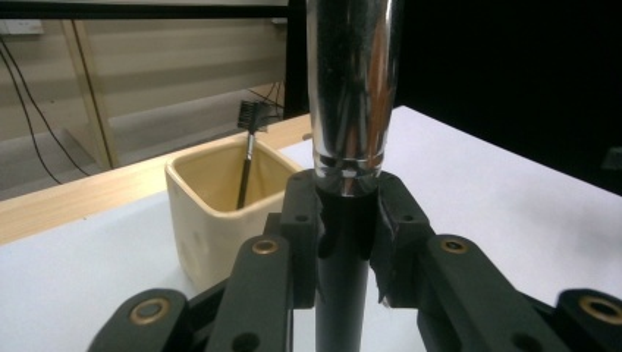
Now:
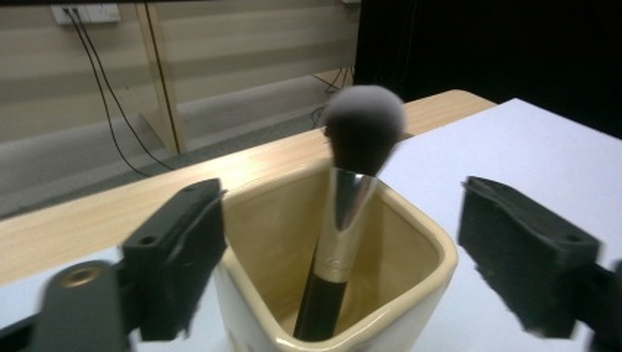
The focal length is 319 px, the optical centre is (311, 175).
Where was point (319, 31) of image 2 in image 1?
[250, 48]
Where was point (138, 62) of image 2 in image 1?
[64, 75]
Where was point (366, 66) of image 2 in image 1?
[294, 81]
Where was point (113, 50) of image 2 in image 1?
[36, 63]
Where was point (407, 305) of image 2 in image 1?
[278, 200]
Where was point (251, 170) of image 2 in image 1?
hidden
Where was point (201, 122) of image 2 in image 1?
[135, 136]
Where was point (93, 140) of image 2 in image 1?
[12, 156]
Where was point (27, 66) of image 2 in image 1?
out of view
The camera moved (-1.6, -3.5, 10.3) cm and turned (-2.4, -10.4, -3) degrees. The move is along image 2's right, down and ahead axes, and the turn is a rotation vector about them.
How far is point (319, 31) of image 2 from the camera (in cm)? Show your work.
Match in image 1: (250, 48)
Lens distortion: small
Corrected for the turn = (250, 48) rotated by (2.4, 10.4, 3) degrees = (315, 33)
Parallax in x = 315 - 319 = -4 px, too small to triangulate
Depth ≈ 156.9 cm
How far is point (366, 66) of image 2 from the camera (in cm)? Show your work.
Match in image 1: (294, 81)
Lens distortion: small
Corrected for the turn = (294, 81) rotated by (2.4, 10.4, 3) degrees = (358, 66)
Parallax in x = 358 - 366 = -8 px, too small to triangulate
Depth ≈ 132.4 cm
